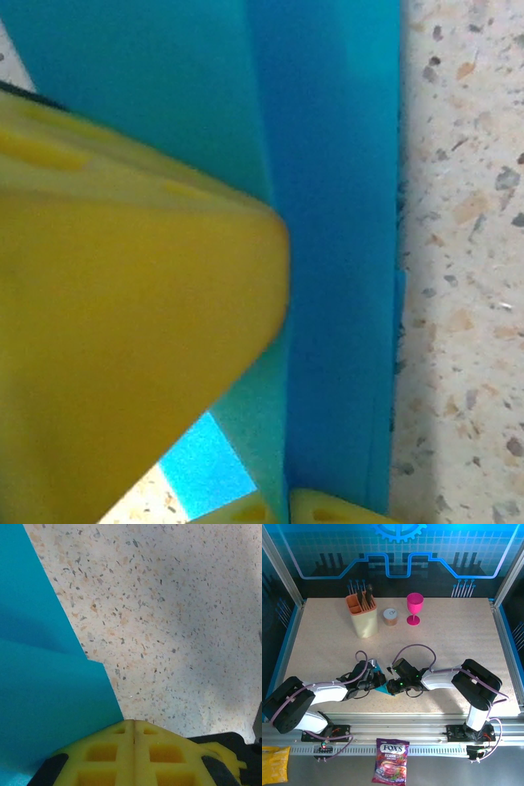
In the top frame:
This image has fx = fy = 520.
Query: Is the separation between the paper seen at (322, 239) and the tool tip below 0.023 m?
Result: Nope
